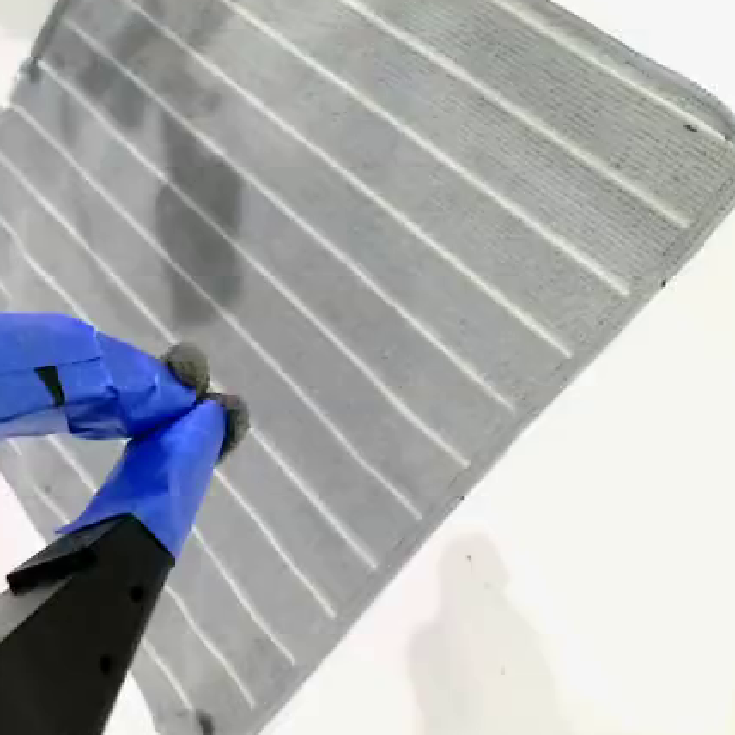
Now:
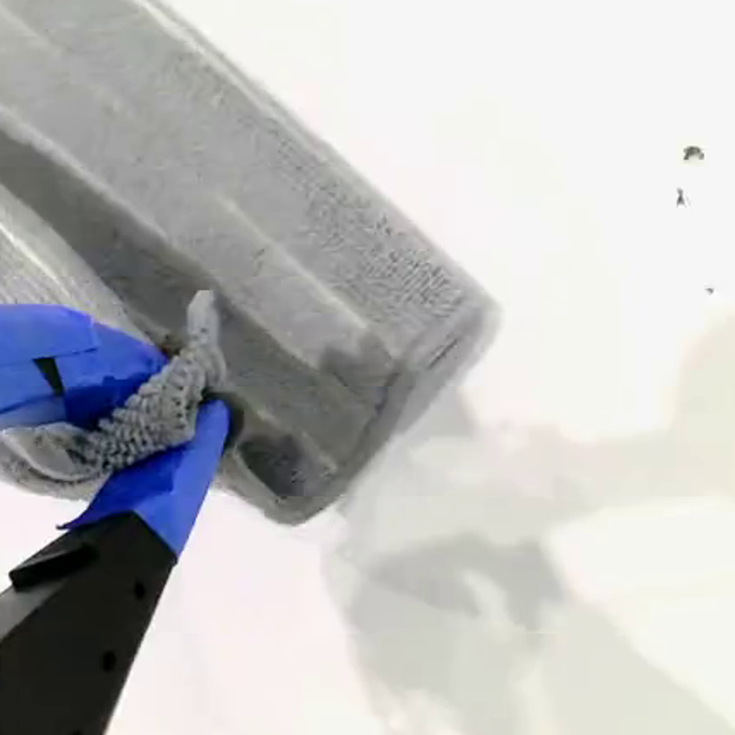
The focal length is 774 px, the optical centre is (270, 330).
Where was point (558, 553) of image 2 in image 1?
out of view
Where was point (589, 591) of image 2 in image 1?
out of view
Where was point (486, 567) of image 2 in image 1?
out of view
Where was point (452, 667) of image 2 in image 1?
out of view
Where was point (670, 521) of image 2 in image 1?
out of view
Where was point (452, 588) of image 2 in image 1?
out of view
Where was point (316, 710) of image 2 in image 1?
out of view
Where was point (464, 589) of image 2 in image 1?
out of view
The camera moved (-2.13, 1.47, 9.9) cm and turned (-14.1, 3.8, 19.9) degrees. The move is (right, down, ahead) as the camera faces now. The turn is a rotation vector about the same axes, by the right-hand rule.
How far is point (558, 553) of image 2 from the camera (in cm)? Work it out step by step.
Match in image 1: out of view, so can't triangulate
Estimated depth ≈ 17.5 cm
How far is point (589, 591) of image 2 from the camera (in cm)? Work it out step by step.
Match in image 1: out of view, so can't triangulate
Estimated depth ≈ 17.2 cm
